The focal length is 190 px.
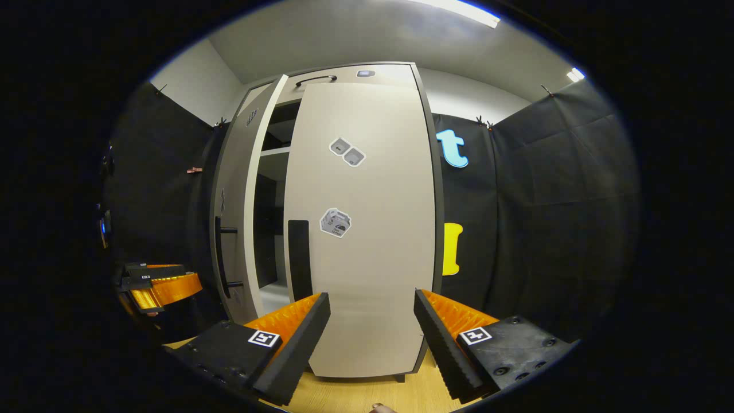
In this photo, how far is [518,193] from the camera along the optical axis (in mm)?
708

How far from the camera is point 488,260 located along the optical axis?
792 mm

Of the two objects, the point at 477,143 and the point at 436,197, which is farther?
the point at 477,143

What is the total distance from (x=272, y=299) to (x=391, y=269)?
0.40 meters

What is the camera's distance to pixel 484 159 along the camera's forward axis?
2.822 feet

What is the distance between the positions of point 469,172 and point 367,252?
0.85 m

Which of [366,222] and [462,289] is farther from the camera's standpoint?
[462,289]

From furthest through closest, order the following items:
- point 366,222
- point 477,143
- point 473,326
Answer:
1. point 477,143
2. point 366,222
3. point 473,326

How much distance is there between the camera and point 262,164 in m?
0.43

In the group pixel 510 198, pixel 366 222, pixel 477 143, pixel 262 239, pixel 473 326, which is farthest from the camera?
pixel 477 143

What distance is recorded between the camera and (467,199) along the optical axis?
33.09 inches

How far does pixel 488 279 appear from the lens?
2.553ft

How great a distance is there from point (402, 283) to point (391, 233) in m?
0.10

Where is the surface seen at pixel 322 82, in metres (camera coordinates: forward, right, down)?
(0.348, -0.117, -0.377)

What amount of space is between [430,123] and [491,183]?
2.533ft

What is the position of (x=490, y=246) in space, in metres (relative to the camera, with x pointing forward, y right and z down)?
(0.802, 0.654, 0.214)

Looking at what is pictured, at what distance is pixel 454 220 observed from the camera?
83.3 cm

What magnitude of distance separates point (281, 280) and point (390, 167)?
0.61 meters

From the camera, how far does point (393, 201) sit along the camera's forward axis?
11.72 inches

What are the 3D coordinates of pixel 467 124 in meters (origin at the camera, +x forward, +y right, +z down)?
(0.903, 0.626, -0.621)

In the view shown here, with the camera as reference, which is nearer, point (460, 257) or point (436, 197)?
point (436, 197)

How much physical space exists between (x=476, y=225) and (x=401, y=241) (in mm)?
734

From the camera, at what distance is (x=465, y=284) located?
785 millimetres
